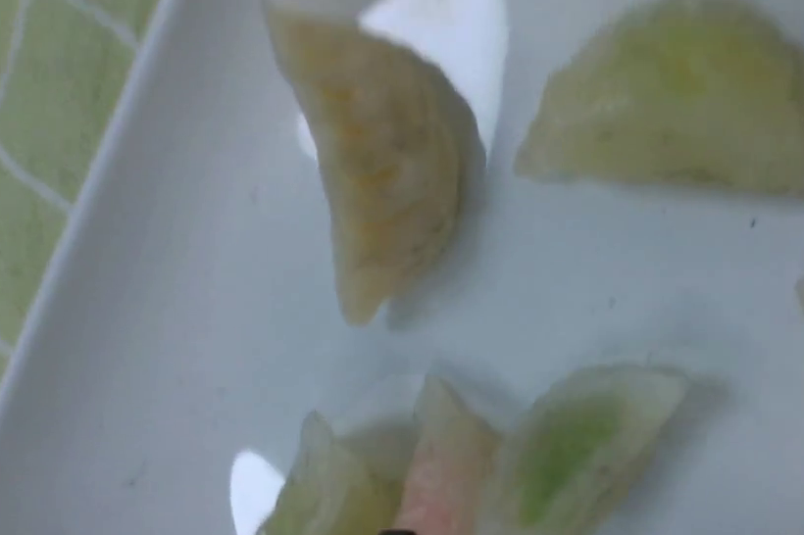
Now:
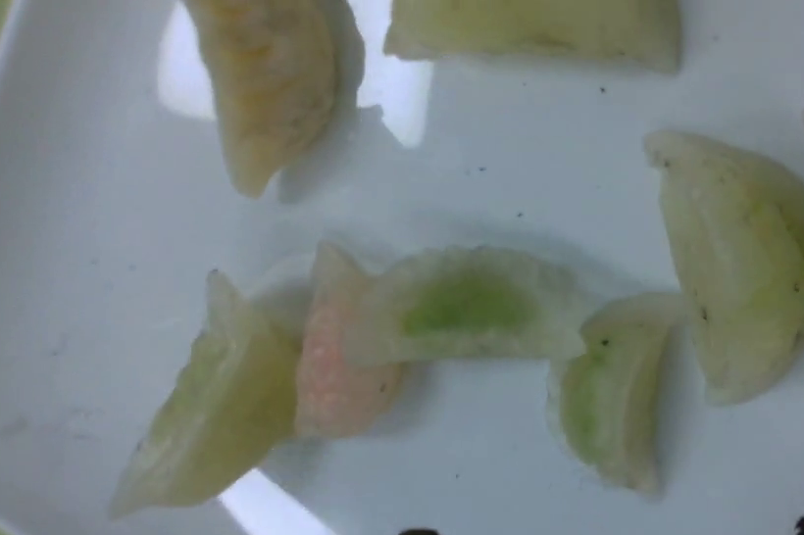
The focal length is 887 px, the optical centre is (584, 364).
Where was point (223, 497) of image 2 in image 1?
out of view
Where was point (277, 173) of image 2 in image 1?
[389, 299]
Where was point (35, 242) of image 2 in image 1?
[115, 361]
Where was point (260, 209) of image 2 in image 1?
[367, 334]
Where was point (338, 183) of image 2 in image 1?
[449, 316]
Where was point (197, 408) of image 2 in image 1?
out of view
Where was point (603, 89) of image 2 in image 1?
[759, 229]
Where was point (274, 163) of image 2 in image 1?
[387, 291]
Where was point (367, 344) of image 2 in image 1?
[471, 495]
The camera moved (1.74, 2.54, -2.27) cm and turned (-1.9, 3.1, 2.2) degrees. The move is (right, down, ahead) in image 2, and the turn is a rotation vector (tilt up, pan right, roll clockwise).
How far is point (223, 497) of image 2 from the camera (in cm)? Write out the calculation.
Same point in image 1: out of view, so can't triangulate
Depth by eye ≈ 22.3 cm
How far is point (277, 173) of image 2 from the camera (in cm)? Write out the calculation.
Same point in image 1: (389, 299)
Lens distortion: small
Without the rotation = (389, 299) rotated by (1.9, -3.1, -2.2) degrees = (334, 277)
Shift in y = 277 − 173 = 104 px
Pixels from centre = 277 − 364 = -87 px
Depth = (focal length × move down − pixels from centre × move ahead) / shift = (887 × 2.54 − (-87) × (-2.27)) / 104 = (2252.98 − 197.49) / 104 = 2055.49 / 104 = 19.8 cm
